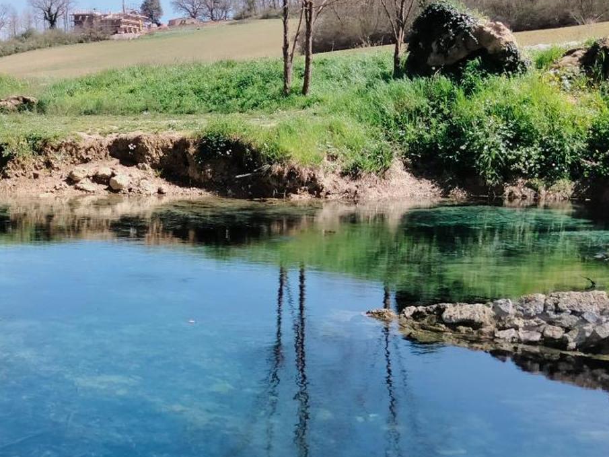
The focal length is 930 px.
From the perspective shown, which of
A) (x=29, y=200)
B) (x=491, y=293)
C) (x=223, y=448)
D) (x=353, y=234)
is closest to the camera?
(x=223, y=448)

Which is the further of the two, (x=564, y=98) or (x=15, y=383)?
(x=564, y=98)

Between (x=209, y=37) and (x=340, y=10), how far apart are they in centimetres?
1143

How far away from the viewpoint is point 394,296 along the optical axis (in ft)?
32.5

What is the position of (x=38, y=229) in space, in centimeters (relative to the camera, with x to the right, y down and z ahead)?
(-415, 1, 1428)

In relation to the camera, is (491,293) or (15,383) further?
(491,293)

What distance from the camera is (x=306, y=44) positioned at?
23.9 meters

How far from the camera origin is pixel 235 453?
17.3ft

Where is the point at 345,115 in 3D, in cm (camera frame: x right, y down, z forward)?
(88, -248, 2112)

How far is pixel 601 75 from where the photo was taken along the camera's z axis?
905 inches

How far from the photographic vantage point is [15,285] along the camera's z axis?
990cm

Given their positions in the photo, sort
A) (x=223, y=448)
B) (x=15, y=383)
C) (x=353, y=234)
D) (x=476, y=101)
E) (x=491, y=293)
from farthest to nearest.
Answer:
(x=476, y=101), (x=353, y=234), (x=491, y=293), (x=15, y=383), (x=223, y=448)

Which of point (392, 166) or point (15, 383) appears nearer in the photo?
point (15, 383)

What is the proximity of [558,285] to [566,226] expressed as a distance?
19.1ft

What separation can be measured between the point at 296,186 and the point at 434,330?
416 inches

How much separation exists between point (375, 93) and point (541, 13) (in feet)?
64.8

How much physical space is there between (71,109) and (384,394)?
64.3ft

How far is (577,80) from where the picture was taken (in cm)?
2279

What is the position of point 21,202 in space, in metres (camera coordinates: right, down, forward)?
(-5.46, -0.51, 17.69)

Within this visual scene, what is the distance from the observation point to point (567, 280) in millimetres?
10732

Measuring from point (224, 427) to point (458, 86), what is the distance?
17.8 meters

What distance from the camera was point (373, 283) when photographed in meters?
10.6

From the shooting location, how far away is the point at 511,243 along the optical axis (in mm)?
13858
